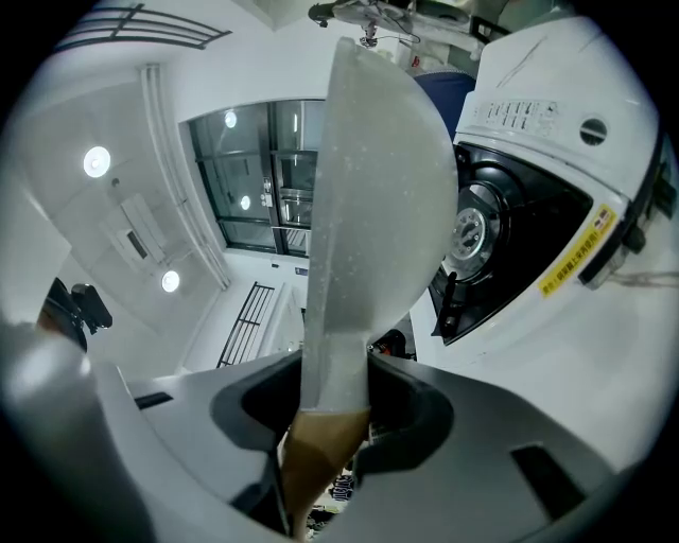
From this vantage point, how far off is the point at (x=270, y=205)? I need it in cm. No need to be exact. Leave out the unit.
307
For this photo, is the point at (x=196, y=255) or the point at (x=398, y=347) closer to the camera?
point at (x=398, y=347)
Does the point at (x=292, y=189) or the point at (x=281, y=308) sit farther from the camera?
point at (x=281, y=308)
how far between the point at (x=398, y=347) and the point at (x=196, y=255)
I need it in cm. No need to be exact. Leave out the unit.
553
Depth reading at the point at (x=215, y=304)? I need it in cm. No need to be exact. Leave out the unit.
421
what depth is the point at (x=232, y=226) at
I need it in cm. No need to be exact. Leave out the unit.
377
